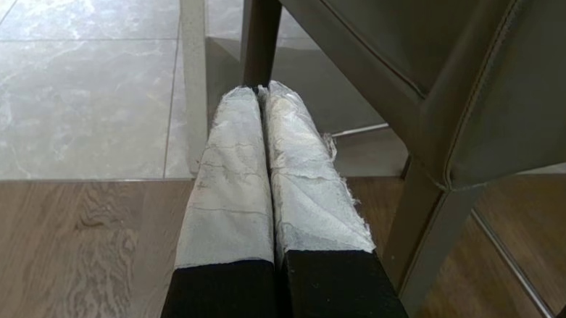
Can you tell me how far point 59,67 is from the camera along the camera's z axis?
4.159ft

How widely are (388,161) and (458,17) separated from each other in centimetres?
69.5

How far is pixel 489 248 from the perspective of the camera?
3.170 ft

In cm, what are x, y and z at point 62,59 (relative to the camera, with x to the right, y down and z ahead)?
(-65.0, -29.3, 129.9)

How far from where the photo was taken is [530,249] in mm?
976

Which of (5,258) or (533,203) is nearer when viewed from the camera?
(5,258)

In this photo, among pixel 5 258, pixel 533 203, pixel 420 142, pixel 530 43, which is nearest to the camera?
pixel 530 43

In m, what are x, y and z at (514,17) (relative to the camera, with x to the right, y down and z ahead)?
(0.118, -0.073, 0.254)

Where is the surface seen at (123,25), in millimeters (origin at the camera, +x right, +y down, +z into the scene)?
(-519, -435, 1454)

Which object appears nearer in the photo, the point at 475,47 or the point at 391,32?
the point at 475,47

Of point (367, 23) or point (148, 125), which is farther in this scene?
point (148, 125)

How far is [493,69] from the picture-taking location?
0.274 metres

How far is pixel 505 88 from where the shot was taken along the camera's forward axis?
0.919 feet

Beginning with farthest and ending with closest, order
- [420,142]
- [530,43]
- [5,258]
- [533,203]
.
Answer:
[533,203] → [5,258] → [420,142] → [530,43]

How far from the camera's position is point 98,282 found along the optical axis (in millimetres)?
819

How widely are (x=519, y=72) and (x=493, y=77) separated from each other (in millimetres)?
13

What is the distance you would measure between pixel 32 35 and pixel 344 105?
0.989 meters

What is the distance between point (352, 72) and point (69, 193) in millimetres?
758

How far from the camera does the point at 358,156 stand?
3.624ft

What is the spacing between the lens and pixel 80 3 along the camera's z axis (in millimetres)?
1540

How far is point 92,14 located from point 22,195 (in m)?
0.811

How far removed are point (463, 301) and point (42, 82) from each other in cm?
112.2

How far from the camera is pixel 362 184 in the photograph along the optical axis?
1.046 meters
